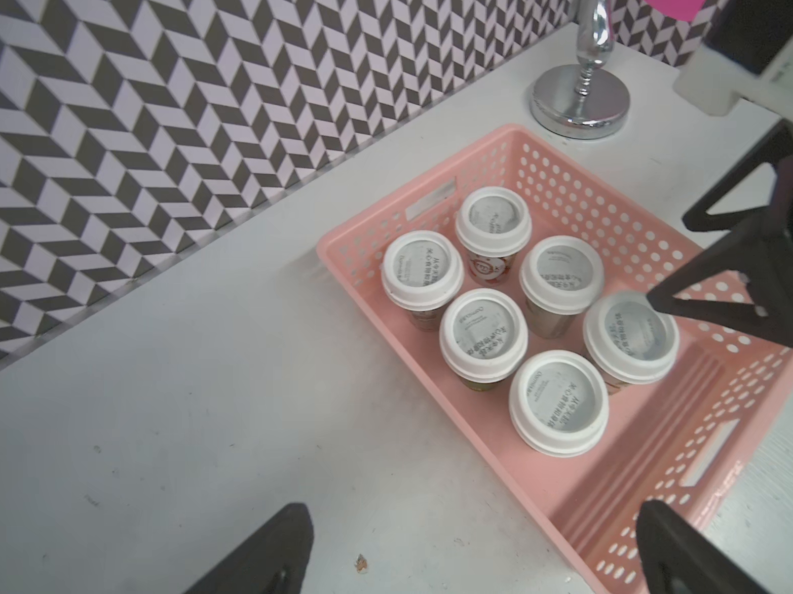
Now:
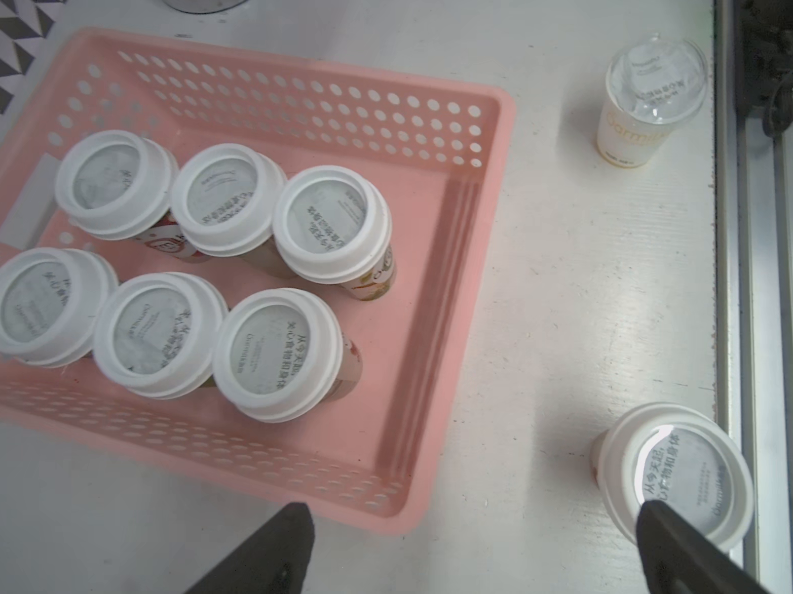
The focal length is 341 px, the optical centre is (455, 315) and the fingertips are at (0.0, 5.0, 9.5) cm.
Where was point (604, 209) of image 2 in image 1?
out of view
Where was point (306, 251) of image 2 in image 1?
[611, 344]
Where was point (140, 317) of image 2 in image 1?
[473, 312]
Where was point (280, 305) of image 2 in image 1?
[580, 371]
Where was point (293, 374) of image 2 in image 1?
[563, 424]
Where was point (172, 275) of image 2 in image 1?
[511, 301]
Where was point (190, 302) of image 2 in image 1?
[516, 326]
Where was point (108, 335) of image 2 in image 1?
[455, 312]
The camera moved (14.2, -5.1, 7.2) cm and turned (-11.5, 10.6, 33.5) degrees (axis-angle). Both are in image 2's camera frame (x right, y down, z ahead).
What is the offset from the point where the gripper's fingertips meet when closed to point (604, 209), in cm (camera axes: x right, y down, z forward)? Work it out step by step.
Match in image 1: out of view, so can't triangulate
Depth by eye ≈ 28.7 cm
Right of the camera ≈ 12.5 cm
Down from the camera ≈ -8.4 cm
From the fingertips = (right, down, depth) - fingertips = (12.5, -8.4, 28.7) - (0.0, 5.0, 9.5) = (12.5, -13.4, 19.2) cm
Would closing now pinch that exact spot? no
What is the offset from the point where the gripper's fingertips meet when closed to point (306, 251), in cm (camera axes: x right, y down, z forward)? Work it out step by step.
Match in image 1: (611, 344)
Lens distortion: small
Corrected for the turn = (611, 344) rotated by (11.5, -10.6, -33.5) degrees = (517, 209)
Shift in x = 517 - 306 = 211 px
Pixels from centre = 517 - 455 = 62 px
Depth = (focal length × move right - pixels from centre × move ahead) / shift = (341 × 14.2 - 62 × 7.2) / 211 = (4842.2 - 446.4) / 211 = 4395.8 / 211 = 20.8 cm
Right of the camera ≈ -9.2 cm
Down from the camera ≈ -3.7 cm
From the fingertips = (right, down, depth) - fingertips = (-9.2, -3.7, 20.8) - (0.0, 5.0, 9.5) = (-9.2, -8.7, 11.3) cm
Would closing now pinch that exact spot? no
